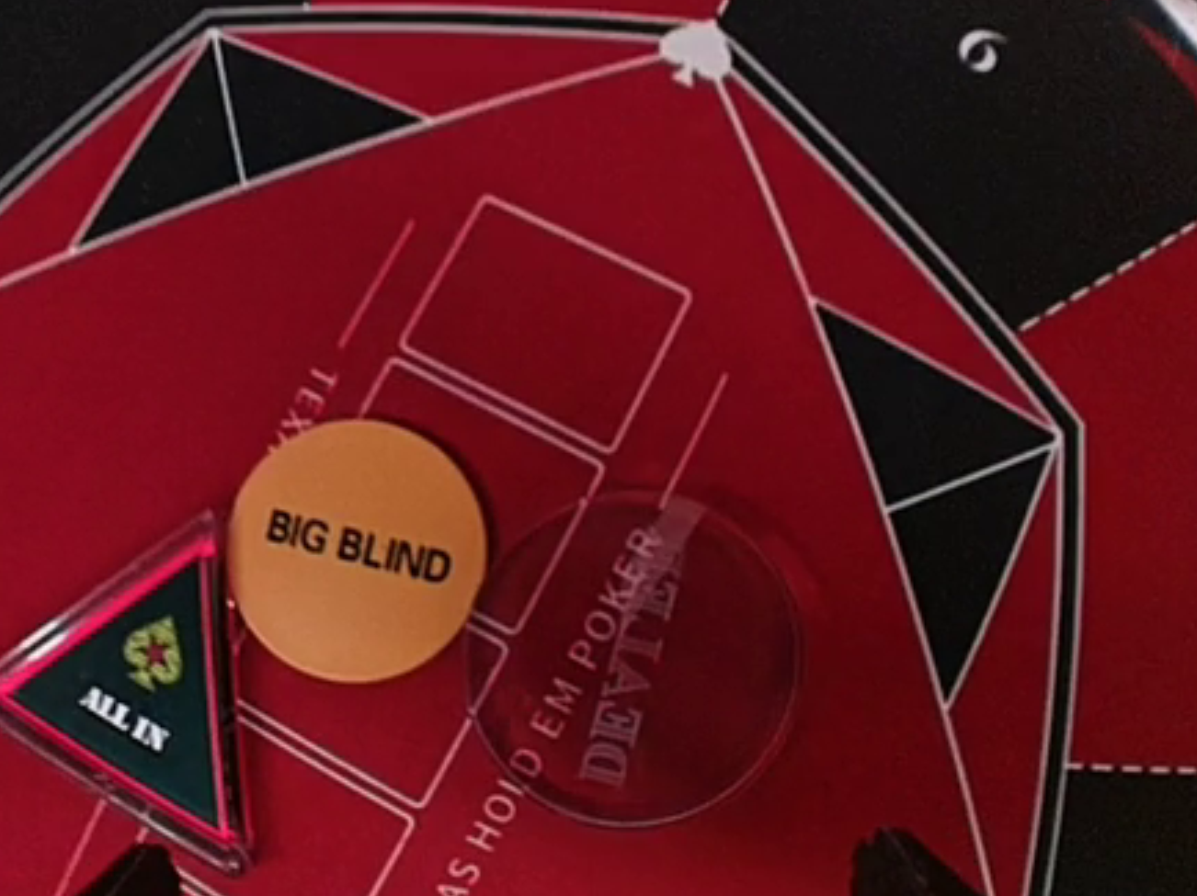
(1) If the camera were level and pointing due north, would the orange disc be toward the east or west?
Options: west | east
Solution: west
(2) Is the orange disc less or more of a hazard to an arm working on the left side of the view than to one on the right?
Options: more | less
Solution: more
